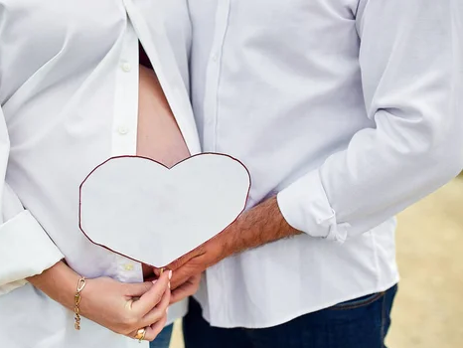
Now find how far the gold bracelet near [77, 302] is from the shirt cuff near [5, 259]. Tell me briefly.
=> About 0.4 ft, straight-line.
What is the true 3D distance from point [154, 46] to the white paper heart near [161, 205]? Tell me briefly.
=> Close to 0.8 ft.
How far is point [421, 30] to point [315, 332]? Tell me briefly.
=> Around 1.4 ft, point to point.
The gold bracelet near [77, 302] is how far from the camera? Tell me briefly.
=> About 4.4 ft.
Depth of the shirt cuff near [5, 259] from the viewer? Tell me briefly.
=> Maybe 4.3 ft.
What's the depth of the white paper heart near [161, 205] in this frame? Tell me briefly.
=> The camera is 4.2 ft from the white paper heart near [161, 205].
